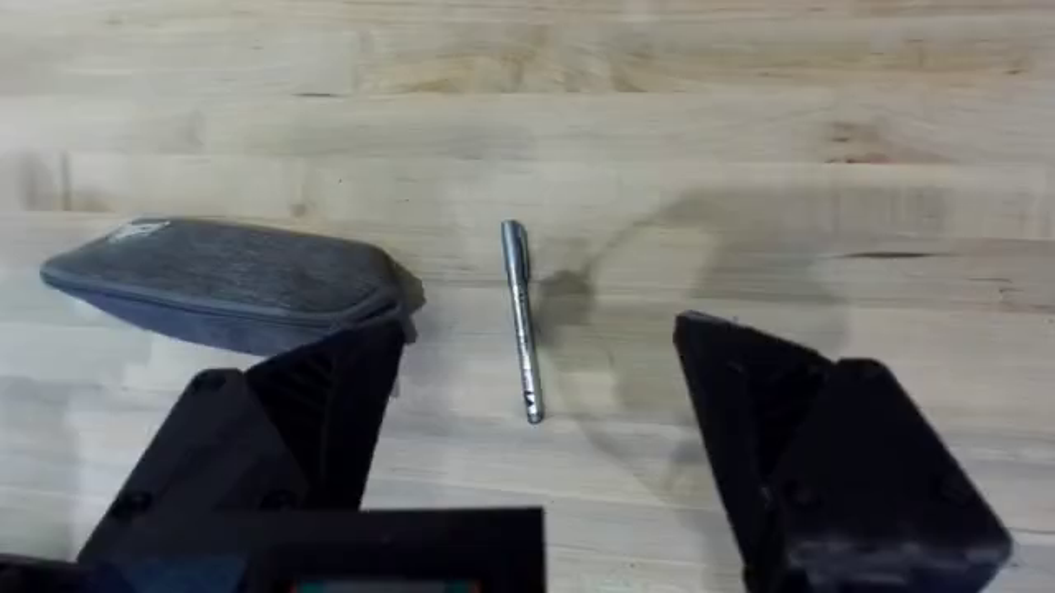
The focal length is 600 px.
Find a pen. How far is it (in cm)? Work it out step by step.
Location: (515, 236)
Edge pixels: (511, 222), (538, 423)
Size in the image = √((538 − 511)² + (423 − 222)²) = 203 px
Real size ≈ 14.0 cm
Depth = focal length × real size ÷ size in the image = 600 × 14.0 ÷ 203 = 41.4 cm
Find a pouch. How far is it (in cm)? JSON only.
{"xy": [248, 289], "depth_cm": 36.7}
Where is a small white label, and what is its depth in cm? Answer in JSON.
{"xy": [134, 229], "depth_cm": 42.2}
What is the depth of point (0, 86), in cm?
48.1
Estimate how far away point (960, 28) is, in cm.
36.9
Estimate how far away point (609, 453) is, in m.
0.42
